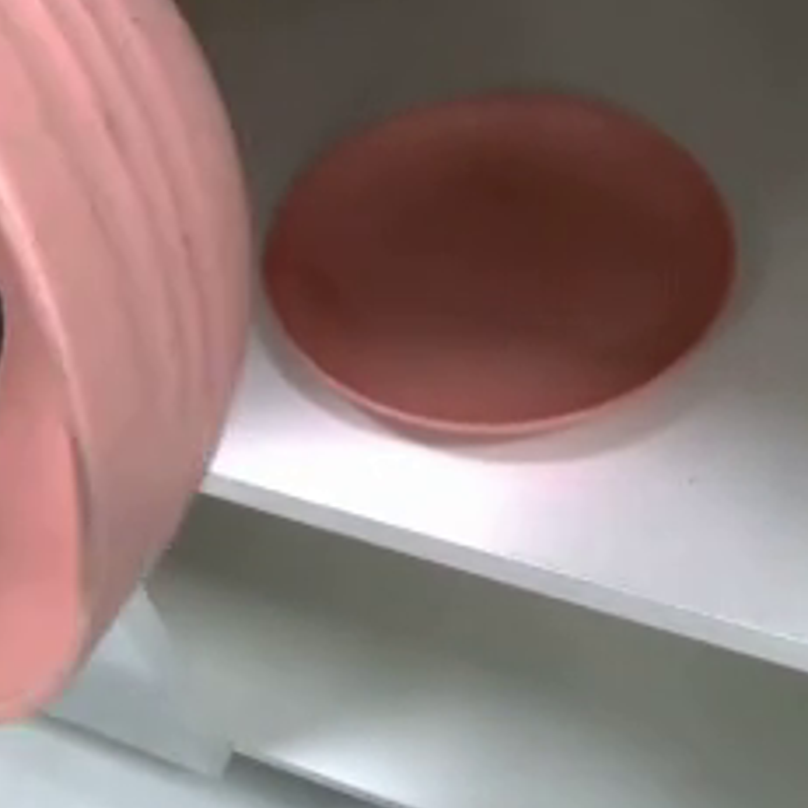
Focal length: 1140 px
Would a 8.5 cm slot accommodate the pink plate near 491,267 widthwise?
No

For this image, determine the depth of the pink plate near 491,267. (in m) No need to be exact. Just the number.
0.38

